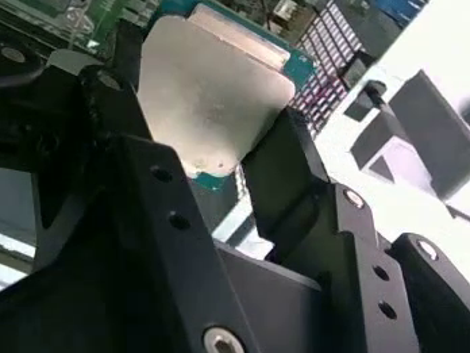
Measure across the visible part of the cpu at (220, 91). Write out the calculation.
True size ≈ 4.3 cm
Endpoints: (149, 31), (266, 130)
Apparent size = √((266 - 149)² + (130 - 31)²) = 153 px
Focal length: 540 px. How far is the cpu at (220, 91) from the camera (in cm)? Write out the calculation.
Distance = focal length × true size / apparent size = 540 × 4.3 / 153 = 15.2 cm
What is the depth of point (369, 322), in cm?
7.8
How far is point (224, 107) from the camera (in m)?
0.15
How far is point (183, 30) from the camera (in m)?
0.13
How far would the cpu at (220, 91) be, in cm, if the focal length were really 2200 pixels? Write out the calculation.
Distance = focal length × true size / apparent size = 2200 × 4.3 / 153 = 61.8 cm
